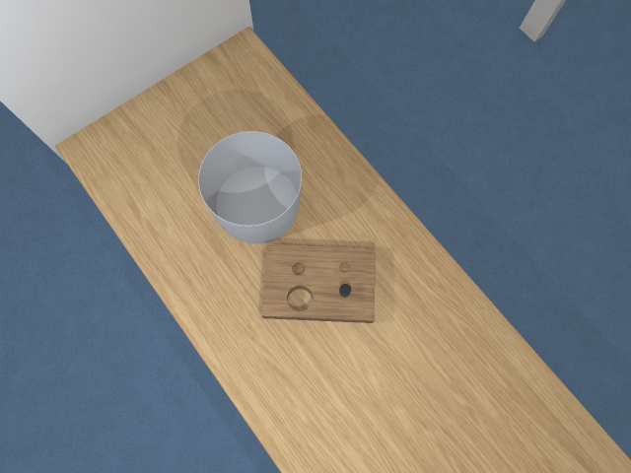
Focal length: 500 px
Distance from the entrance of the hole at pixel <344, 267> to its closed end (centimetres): 0.5 cm
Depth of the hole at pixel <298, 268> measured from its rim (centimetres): 1.1 cm
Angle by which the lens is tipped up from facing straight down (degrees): 17 degrees
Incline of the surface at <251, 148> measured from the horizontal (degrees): 87 degrees
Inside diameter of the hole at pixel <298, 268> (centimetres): 2.4 cm
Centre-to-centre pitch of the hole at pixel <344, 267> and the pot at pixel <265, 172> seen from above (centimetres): 22.4 cm
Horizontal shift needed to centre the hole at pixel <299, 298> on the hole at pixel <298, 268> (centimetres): 5.7 cm
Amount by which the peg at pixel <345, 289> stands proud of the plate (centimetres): 2.3 cm
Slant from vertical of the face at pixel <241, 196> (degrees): 90 degrees
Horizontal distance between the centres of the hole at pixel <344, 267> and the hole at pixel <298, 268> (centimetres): 8.8 cm
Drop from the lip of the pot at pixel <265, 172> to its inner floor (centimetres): 13.3 cm
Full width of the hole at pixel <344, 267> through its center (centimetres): 2.0 cm
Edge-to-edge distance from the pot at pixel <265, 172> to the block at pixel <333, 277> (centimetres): 1.0 cm
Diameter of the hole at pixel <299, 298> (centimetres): 4.9 cm
